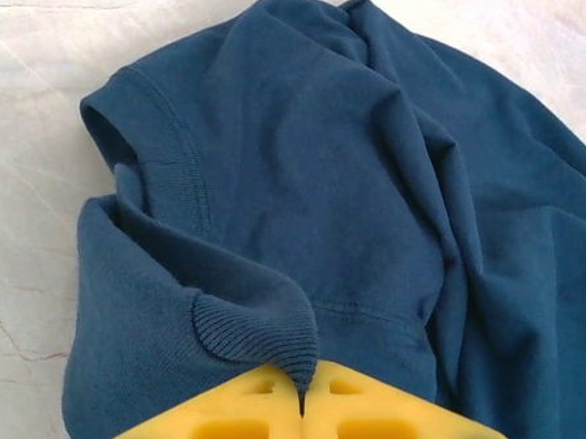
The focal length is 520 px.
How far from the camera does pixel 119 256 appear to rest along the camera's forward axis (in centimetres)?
14.6

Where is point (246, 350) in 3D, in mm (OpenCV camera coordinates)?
(-9, 25, 101)

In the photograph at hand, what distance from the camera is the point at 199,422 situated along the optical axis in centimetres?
7.2

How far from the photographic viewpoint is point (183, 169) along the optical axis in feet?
0.687

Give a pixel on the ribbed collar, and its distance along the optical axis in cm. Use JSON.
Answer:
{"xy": [257, 332], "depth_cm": 10.0}

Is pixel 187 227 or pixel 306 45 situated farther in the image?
pixel 306 45

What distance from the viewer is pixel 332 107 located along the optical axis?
0.246 meters

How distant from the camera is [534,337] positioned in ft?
0.769

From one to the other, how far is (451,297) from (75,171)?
182 mm

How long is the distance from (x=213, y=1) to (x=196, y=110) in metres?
0.093

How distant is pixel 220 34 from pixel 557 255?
218 millimetres

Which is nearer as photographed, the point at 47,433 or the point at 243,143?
the point at 47,433

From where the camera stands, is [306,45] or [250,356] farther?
[306,45]

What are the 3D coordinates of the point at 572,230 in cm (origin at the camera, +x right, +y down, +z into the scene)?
(15.9, 0.6, 29.0)

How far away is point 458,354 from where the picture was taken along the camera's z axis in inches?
9.58

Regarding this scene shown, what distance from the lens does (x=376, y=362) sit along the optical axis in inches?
8.44

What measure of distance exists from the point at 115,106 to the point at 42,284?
7.9 centimetres

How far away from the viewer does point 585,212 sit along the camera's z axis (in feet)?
1.036
